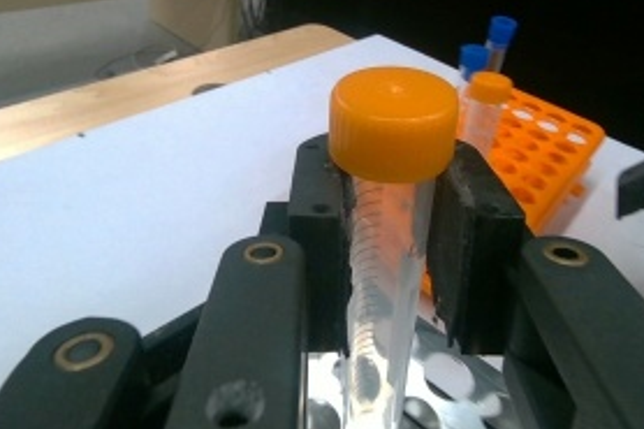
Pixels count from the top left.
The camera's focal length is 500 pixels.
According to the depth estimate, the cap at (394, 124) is 8.1cm from the camera.
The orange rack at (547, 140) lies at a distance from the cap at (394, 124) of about 34.6cm.
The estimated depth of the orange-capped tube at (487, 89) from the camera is 25.7cm.
